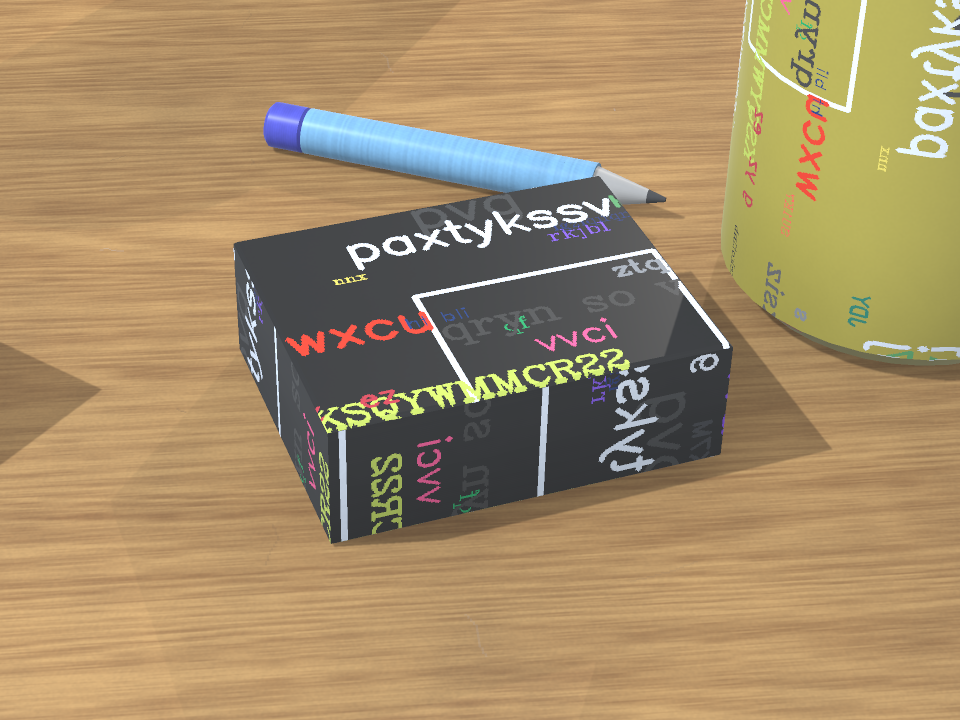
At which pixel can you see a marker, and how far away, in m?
[434, 153], 0.514 m

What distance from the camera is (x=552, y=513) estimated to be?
0.421m

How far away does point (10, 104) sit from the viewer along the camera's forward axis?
21.53 inches

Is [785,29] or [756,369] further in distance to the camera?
[756,369]

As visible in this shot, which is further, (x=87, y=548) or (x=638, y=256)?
(x=638, y=256)

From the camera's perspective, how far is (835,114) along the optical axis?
42.9 centimetres

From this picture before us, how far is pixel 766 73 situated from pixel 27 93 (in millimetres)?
211

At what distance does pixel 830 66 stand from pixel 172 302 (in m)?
0.158

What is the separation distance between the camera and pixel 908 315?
1.472ft

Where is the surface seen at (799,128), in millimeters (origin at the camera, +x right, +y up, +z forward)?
(67, 49, 438)

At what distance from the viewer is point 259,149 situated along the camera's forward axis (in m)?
0.532

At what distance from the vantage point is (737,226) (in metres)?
0.472

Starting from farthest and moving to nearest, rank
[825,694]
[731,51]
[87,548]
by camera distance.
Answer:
[731,51]
[87,548]
[825,694]

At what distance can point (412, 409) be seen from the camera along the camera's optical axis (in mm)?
400

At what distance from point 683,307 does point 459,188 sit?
0.107m

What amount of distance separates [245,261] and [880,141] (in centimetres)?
13.4

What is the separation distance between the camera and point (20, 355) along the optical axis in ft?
1.508

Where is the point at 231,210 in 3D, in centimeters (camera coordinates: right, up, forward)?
(-6.1, 3.6, 50.8)
